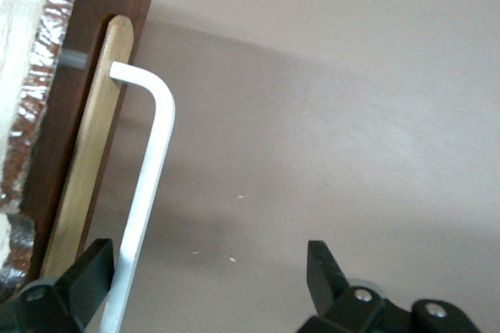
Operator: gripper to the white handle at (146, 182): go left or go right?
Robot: Left
